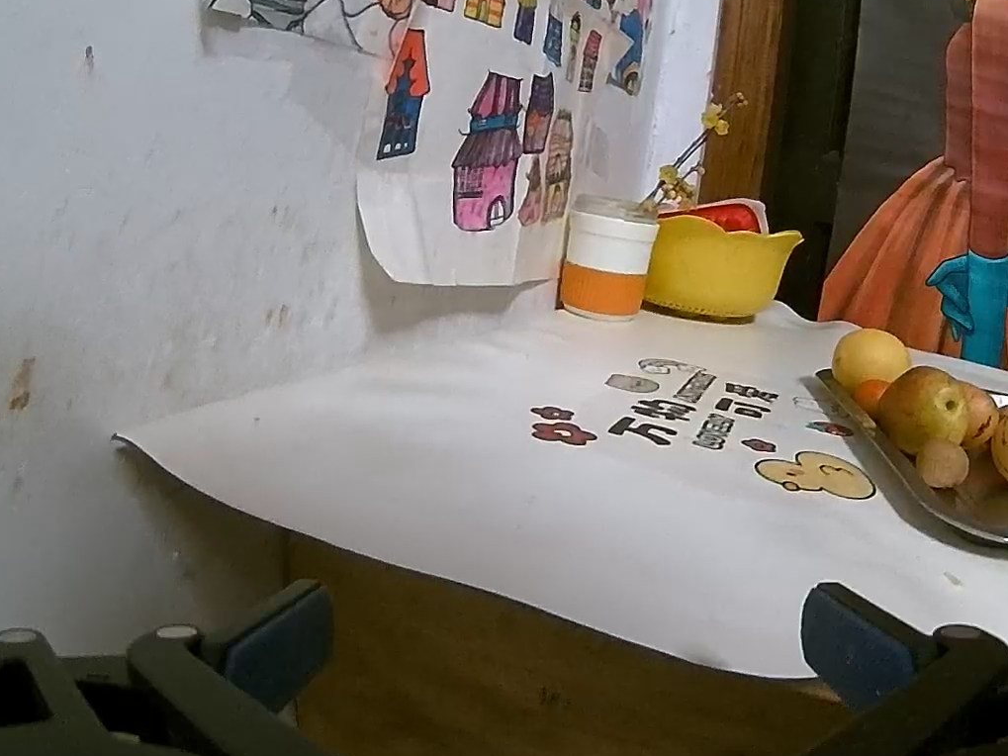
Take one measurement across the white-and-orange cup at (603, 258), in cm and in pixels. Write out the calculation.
True span ≈ 7.8 cm
Edge pixels: (565, 252), (648, 265)
Span in pixels = sqrt((648 - 565)^2 + (265 - 252)^2) = 84 px
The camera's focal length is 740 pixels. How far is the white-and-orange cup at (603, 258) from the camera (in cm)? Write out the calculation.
Depth = focal length * true span / span in pixels = 740 * 7.8 / 84 = 68.7 cm
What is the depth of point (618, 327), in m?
0.666
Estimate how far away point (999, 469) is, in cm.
36.3
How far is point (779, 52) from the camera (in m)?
0.842
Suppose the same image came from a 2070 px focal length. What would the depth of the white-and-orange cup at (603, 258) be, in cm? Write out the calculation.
Depth = focal length * true span / span in pixels = 2070 * 7.8 / 84 = 192.2 cm
